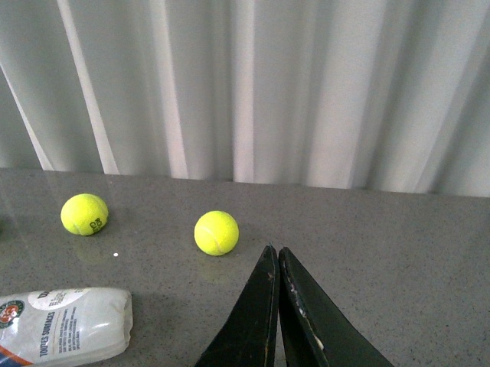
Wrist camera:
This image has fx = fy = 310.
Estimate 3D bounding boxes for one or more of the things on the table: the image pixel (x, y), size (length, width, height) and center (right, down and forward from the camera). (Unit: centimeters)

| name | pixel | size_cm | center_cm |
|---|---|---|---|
| yellow tennis ball | [216, 232] | [6.2, 4.2, 6.3] | [-4.1, 8.4, 46.3] |

